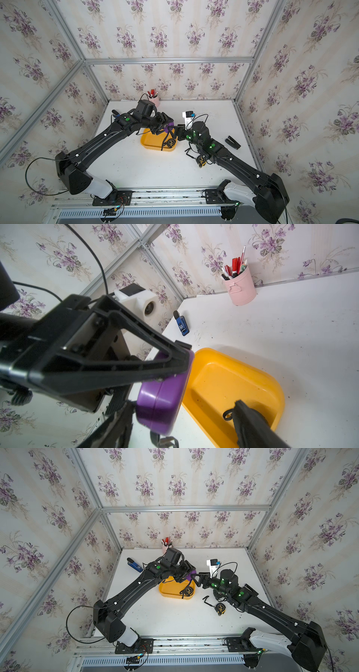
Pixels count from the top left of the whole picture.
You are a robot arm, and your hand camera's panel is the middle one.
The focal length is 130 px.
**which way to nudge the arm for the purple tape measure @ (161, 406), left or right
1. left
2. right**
1

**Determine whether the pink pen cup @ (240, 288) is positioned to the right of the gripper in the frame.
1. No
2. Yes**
2

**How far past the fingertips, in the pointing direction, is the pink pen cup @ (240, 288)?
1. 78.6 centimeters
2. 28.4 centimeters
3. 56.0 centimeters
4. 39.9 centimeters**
4

